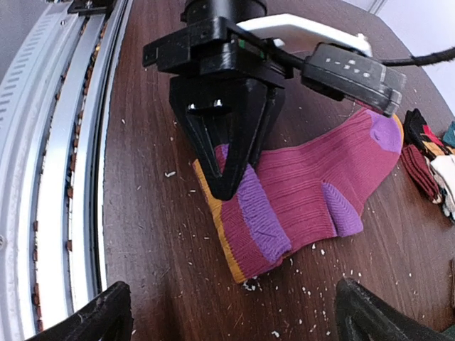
Does the TCP fall short of the sock at pixel (306, 195) after 20 cm along its heading?
[A] Yes
[B] No
Answer:
B
If the gripper were to line up with the sock at pixel (306, 195), would it shift left or right?
[A] right
[B] left
Answer:
A
